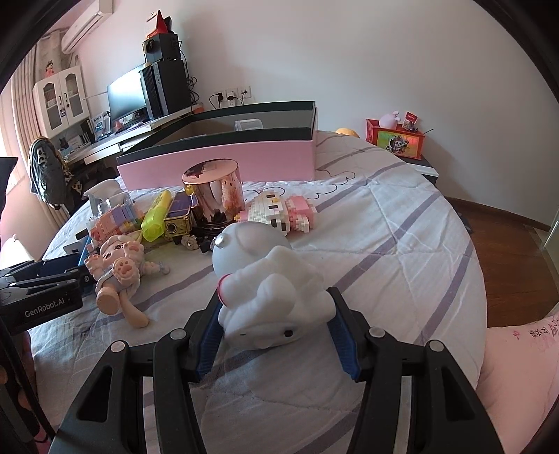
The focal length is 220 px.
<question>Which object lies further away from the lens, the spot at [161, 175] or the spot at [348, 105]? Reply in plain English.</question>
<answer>The spot at [348, 105] is the more distant one.</answer>
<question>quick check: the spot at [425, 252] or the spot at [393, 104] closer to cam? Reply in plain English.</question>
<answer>The spot at [425, 252] is closest.</answer>
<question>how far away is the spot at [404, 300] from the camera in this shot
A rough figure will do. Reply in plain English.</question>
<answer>Roughly 10 centimeters from the viewpoint.</answer>
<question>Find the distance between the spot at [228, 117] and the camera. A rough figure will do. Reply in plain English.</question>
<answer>Its depth is about 39 centimeters.</answer>
